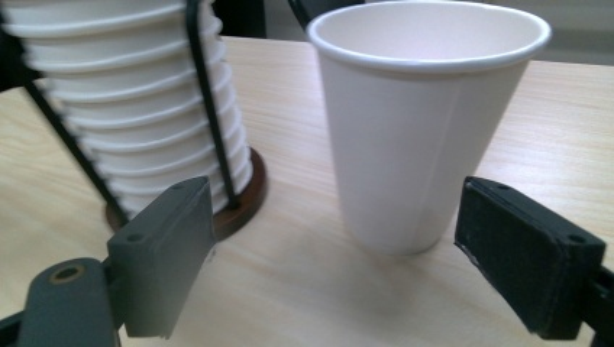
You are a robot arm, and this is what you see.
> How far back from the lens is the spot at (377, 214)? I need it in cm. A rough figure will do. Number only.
15
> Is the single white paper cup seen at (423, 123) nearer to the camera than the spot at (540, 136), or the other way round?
single white paper cup seen at (423, 123)
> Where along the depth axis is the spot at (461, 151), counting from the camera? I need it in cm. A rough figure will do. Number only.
12
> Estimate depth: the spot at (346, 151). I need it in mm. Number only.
137
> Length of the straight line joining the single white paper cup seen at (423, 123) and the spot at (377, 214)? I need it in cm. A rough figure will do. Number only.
6
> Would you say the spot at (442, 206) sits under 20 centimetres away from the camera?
yes
